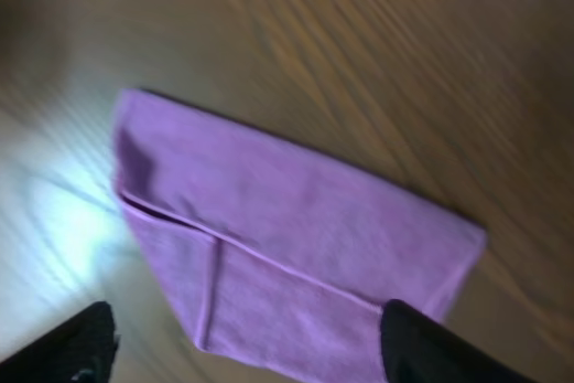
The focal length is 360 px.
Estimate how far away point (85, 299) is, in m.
0.323
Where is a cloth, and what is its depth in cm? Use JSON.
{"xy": [285, 241], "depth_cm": 30.2}
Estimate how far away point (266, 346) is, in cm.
32.0
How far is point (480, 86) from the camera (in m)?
0.278
